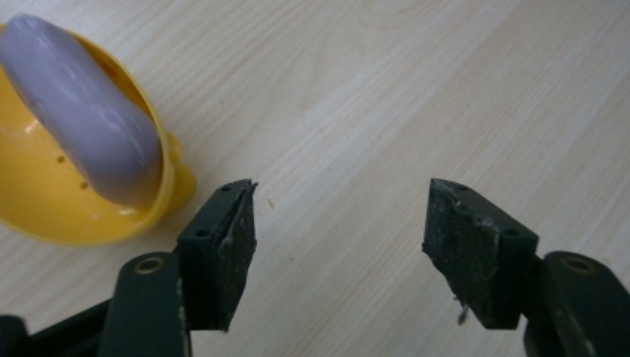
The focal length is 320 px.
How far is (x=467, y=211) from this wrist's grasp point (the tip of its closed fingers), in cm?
4.3

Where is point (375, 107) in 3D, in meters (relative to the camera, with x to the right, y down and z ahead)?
(0.037, -0.044, 0.199)

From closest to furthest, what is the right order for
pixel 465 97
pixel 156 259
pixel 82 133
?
pixel 156 259 → pixel 82 133 → pixel 465 97

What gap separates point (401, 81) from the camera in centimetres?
20.5

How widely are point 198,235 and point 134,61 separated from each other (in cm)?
18.9

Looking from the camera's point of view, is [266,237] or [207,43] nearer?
[266,237]

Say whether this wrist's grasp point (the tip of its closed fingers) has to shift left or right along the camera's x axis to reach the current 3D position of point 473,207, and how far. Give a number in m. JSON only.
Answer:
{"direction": "right", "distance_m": 0.030}

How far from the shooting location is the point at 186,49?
21.2 cm

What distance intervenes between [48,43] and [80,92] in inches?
1.30

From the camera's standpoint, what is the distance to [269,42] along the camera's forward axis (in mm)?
214

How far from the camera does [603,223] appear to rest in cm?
17.8

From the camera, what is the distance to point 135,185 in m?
0.135

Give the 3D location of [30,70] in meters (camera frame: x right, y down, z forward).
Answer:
(-0.124, -0.047, 0.139)

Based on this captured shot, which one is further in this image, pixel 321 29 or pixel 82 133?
pixel 321 29

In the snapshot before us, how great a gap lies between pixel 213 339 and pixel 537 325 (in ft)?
0.474

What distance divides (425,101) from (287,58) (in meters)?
0.092

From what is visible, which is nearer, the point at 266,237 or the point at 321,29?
the point at 266,237

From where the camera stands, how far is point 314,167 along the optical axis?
0.188 m

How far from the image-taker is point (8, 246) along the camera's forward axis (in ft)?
0.570

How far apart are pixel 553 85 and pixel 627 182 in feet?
0.231

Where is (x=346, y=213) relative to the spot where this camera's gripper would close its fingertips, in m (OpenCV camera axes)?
(0.008, 0.012, 0.066)

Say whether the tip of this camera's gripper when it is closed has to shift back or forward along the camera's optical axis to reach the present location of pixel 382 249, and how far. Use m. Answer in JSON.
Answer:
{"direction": "forward", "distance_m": 0.060}

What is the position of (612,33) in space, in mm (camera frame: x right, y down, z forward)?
(200, -98, 216)

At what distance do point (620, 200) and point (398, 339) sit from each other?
150 mm

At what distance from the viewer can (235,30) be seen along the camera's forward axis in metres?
0.217

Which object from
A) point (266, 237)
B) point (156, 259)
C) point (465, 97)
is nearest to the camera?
point (156, 259)

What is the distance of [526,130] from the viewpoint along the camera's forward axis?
195 mm
